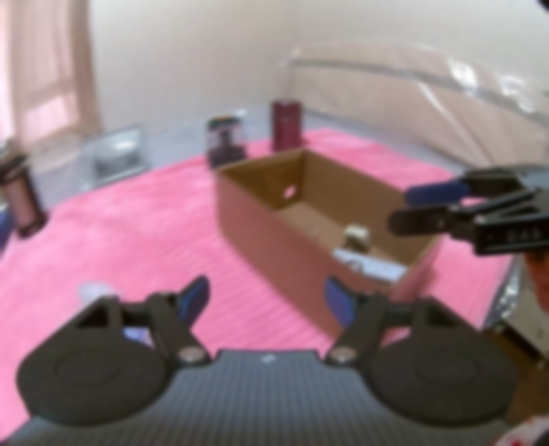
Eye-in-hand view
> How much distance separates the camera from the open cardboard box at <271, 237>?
Looks like 32.5 centimeters.
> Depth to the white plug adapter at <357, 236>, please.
Depth: 42.0 centimeters.
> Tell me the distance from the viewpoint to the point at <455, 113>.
Approximately 82.0 centimeters.
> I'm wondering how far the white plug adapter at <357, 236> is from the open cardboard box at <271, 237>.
17.2 centimeters or so.
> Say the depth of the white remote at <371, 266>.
Around 39.0 centimeters.
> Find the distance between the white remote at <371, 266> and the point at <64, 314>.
roughly 52.5 centimeters
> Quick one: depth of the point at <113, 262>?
Roughly 41.9 centimeters from the viewpoint.
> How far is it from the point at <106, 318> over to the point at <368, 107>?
About 138.7 centimeters, straight-line.
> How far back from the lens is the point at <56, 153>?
Maybe 120.5 centimeters.
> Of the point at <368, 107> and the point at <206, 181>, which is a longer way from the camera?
The point at <368, 107>.
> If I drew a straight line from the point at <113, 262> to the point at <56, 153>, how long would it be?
Roughly 147.2 centimeters.
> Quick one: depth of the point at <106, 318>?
I'd estimate 7.6 centimeters.
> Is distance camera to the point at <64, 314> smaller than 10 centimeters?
No.
